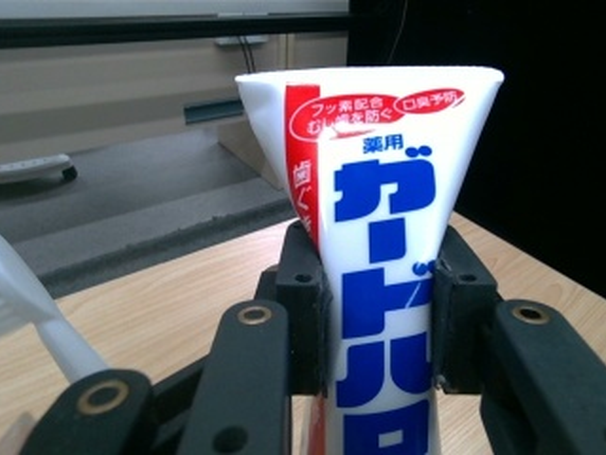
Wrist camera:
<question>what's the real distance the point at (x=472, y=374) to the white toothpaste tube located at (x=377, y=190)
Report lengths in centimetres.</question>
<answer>4.1</answer>
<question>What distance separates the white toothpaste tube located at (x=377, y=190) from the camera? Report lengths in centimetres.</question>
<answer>8.2</answer>
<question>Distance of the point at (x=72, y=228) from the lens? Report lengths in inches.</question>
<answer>54.2</answer>
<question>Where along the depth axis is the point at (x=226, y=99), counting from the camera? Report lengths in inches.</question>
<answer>53.7</answer>
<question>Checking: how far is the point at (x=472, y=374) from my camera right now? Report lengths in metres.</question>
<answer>0.080</answer>
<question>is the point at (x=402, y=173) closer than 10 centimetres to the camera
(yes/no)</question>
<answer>Yes</answer>
